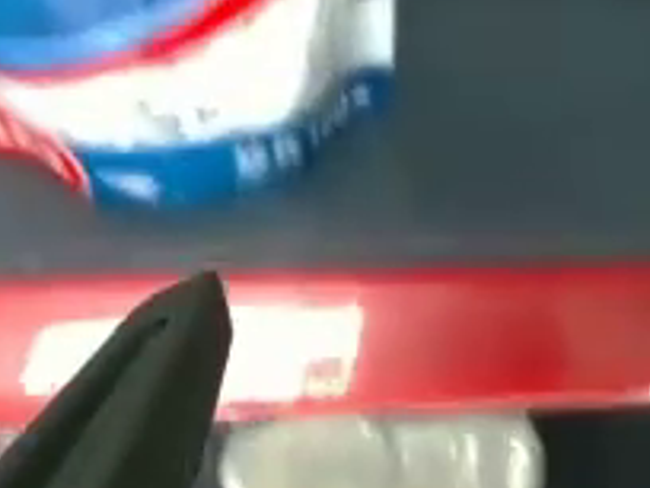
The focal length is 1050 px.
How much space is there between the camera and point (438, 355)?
29.6 cm

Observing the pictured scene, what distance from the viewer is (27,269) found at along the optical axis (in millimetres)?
302

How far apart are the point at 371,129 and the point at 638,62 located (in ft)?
0.323

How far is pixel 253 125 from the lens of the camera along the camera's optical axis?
30.1 cm

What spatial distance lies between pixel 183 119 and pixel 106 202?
0.124ft

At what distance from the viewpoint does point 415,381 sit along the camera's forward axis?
0.983ft

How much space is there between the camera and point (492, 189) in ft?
1.005

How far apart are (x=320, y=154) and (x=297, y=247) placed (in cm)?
3.8

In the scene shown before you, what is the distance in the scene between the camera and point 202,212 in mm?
312

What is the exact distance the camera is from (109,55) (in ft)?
0.930

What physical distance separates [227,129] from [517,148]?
86 mm

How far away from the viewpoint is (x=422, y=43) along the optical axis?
0.371 meters

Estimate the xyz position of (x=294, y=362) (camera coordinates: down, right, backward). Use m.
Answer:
(0.034, -0.008, -0.302)

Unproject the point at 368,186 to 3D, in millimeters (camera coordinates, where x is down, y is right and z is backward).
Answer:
(-16, 13, -313)

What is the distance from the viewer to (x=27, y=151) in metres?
0.327

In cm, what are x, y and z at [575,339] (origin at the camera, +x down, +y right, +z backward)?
(2.7, 7.0, -28.9)

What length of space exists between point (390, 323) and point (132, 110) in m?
0.087

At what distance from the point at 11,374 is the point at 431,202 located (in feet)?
0.401
